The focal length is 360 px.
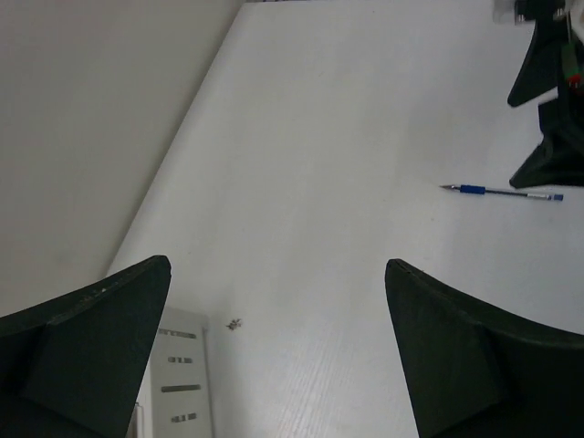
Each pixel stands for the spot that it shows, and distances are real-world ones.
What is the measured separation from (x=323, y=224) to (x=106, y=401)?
42.2 centimetres

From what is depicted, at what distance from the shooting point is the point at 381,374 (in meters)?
0.415

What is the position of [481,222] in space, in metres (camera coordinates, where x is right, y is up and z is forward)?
(0.240, 0.003, 0.441)

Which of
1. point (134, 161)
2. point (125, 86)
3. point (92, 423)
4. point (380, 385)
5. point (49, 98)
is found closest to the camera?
point (92, 423)

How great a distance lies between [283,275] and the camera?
498 mm

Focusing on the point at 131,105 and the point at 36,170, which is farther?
the point at 131,105

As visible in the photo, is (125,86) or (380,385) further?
(125,86)

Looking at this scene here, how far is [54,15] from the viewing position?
445mm

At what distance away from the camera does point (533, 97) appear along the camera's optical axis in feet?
1.105

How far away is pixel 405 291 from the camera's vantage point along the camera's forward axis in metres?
0.125

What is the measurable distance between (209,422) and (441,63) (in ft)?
1.969

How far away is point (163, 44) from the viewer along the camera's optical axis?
1.978 feet

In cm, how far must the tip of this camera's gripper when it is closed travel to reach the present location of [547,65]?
31.3

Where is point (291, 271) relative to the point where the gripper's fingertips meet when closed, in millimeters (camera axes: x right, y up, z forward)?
(10, -48, 347)

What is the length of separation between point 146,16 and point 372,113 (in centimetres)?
39.0

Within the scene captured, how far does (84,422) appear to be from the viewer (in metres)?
0.090

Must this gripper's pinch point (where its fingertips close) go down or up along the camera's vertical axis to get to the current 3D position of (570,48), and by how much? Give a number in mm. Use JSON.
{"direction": "up", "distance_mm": 129}

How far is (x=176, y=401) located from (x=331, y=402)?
17.8cm

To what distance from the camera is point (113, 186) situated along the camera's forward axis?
57.8 cm

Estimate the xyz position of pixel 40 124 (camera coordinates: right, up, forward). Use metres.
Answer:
(-0.323, 0.131, 0.460)

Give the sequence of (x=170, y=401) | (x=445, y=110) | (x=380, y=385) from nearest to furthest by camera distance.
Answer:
(x=170, y=401)
(x=380, y=385)
(x=445, y=110)

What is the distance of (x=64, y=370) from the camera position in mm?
81

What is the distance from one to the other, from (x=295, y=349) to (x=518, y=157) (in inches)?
14.90

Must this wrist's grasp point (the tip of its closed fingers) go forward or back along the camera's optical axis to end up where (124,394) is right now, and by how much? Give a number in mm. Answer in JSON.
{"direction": "back", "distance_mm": 38}

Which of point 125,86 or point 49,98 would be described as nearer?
point 49,98

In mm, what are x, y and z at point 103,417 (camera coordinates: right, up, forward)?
(-52, -54, 98)

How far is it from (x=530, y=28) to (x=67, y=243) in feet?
2.465
